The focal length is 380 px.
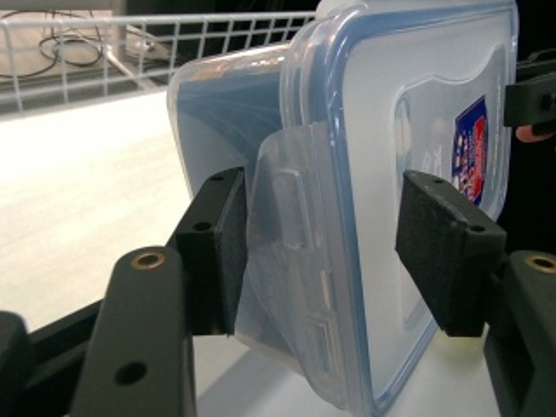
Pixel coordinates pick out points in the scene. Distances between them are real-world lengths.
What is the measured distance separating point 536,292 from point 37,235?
43.6cm

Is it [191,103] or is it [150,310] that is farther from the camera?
[191,103]

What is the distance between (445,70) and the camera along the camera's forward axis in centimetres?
17.9

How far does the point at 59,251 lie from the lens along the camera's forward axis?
1.264ft

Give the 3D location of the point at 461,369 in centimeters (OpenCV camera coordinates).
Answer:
(21.5, 18.8, 42.8)

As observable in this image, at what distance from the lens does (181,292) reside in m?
0.07

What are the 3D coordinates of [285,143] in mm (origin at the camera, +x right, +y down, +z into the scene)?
(2, -19, 111)

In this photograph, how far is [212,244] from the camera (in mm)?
82

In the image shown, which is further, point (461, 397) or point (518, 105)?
point (461, 397)

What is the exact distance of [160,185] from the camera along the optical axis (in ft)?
1.61

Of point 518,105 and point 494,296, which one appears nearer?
point 494,296

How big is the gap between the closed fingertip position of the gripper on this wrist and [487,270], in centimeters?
4.5

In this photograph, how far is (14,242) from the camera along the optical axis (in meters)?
0.38

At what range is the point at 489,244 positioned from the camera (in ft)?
0.25

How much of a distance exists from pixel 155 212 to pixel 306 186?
37.7 centimetres

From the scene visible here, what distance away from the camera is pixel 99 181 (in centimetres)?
46.7

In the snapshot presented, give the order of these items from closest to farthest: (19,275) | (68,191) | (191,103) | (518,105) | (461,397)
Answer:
(191,103)
(518,105)
(19,275)
(461,397)
(68,191)

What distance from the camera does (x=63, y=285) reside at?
0.36 metres

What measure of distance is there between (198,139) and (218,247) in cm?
8.4

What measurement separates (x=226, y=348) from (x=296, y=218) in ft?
0.88

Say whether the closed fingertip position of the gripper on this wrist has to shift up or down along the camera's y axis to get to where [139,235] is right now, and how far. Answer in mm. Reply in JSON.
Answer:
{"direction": "down", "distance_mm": 28}

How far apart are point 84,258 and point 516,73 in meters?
0.41

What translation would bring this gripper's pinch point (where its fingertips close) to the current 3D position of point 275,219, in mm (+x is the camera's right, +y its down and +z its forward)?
(-17, 2, 16)

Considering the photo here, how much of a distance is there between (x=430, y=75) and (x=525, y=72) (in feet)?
0.42

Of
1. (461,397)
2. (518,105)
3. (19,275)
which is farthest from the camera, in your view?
(461,397)

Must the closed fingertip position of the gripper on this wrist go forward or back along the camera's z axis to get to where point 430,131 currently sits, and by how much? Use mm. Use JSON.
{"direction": "forward", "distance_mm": 65}

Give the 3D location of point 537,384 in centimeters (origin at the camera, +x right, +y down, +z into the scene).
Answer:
(4.0, 2.7, 5.5)
